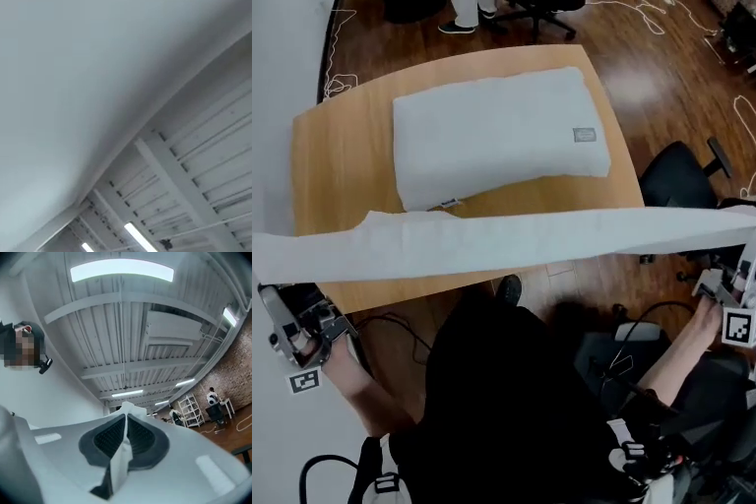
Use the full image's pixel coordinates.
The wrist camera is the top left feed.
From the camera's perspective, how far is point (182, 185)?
1905 millimetres

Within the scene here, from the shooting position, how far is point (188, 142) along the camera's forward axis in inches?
78.20

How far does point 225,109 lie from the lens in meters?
1.58

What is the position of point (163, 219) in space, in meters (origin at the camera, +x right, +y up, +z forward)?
(0.537, -1.606, 2.683)

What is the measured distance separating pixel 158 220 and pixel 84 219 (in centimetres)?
232.8

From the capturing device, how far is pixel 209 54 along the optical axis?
49.12 inches

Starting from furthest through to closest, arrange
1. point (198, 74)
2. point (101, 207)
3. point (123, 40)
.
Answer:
point (101, 207) → point (198, 74) → point (123, 40)

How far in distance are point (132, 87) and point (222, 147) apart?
112.8 cm

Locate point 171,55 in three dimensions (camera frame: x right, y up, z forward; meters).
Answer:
(0.275, 0.497, 1.212)

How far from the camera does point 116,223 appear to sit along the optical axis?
12.715ft

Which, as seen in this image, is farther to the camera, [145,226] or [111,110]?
[145,226]

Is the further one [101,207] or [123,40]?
[101,207]

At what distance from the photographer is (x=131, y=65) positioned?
1.12m

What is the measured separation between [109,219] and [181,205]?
281.3 cm

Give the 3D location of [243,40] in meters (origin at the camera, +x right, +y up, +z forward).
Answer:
(0.776, 0.718, 1.093)

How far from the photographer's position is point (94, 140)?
1815 millimetres

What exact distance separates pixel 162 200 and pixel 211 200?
887 millimetres

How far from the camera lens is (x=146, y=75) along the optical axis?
1.30 metres

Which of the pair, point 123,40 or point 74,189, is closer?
point 123,40

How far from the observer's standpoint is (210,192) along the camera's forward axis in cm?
188.9

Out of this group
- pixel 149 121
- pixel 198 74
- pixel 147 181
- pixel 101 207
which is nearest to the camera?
pixel 198 74

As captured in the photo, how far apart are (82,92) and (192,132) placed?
130.4 centimetres

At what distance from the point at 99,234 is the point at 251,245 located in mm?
3779
